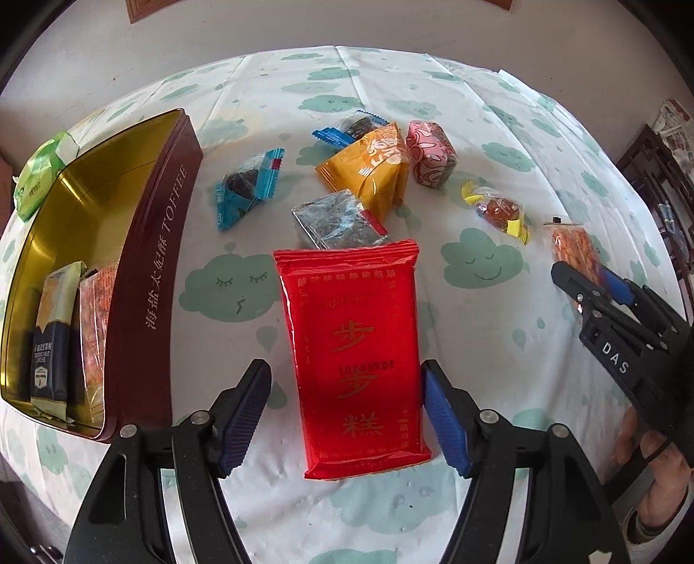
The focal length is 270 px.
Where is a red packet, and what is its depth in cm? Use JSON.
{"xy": [350, 310], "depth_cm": 10.6}
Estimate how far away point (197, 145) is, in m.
0.18
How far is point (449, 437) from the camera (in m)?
0.08
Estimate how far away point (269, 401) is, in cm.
12.3
